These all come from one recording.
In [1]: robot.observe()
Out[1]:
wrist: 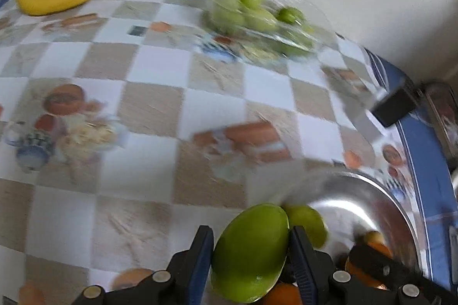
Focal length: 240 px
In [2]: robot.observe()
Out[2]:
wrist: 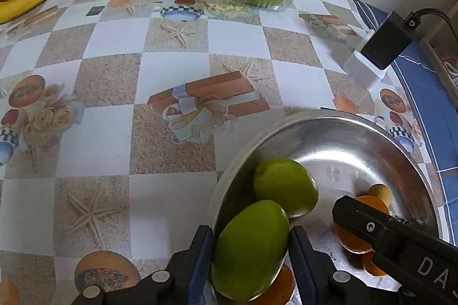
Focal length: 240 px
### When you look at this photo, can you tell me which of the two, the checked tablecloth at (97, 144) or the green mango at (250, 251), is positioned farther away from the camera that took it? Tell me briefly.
Looks like the checked tablecloth.

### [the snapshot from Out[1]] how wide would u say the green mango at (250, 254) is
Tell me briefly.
About 1.4 inches, judging by the image.

